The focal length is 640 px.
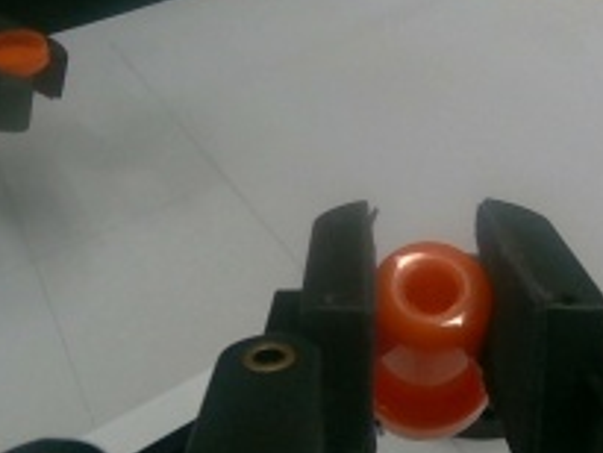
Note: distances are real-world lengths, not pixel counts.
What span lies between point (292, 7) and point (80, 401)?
1.064ft

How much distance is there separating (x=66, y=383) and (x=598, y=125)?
26.1cm

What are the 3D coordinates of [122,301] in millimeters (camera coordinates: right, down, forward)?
(-70, 30, 264)

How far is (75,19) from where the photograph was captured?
1.761 feet

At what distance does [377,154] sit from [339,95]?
63 millimetres

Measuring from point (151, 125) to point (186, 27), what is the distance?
122 millimetres

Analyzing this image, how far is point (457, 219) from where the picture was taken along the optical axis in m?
0.268

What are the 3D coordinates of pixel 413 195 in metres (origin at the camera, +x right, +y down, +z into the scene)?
(0.051, -0.014, 0.283)

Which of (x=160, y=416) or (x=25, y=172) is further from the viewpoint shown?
(x=25, y=172)

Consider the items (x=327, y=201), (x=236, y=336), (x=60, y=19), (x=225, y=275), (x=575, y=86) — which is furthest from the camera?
(x=60, y=19)

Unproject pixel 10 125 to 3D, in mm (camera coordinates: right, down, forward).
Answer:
(-114, -40, 265)

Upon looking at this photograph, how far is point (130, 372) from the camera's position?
23.5cm

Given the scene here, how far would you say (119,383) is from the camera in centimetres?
23.3

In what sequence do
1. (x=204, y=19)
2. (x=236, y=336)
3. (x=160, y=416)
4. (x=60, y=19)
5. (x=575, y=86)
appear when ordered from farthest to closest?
(x=60, y=19) → (x=204, y=19) → (x=575, y=86) → (x=236, y=336) → (x=160, y=416)

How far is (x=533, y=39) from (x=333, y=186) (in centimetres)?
17.6

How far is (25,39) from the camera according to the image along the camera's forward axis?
273 millimetres

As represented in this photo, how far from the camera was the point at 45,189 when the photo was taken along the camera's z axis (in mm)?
333

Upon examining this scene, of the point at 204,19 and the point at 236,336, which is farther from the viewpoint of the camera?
the point at 204,19

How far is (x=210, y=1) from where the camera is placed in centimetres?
48.5

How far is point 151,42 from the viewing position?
44.6 cm

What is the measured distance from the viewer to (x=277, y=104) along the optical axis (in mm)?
362

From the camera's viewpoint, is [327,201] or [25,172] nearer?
[327,201]

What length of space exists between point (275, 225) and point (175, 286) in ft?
0.164
